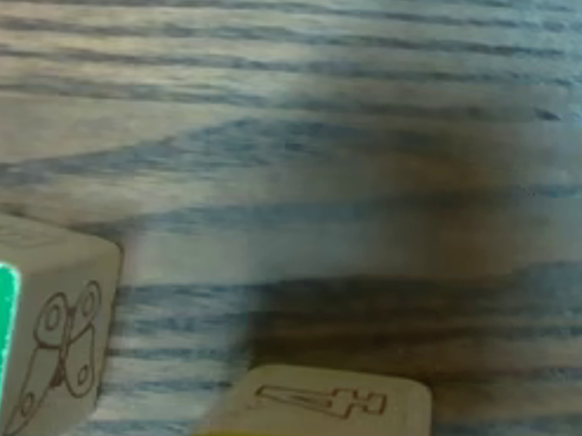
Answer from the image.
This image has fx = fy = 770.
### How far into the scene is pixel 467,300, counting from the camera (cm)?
Looks like 11.5 centimetres.

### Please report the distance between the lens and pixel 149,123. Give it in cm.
Approximately 12.4 centimetres.

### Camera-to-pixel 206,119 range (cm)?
12.2 centimetres or so.

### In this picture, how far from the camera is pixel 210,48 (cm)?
It's 12.1 centimetres away.

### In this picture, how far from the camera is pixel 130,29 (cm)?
Somewhere near 12.3 centimetres.

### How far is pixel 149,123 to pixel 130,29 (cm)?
The distance is about 1.5 centimetres.

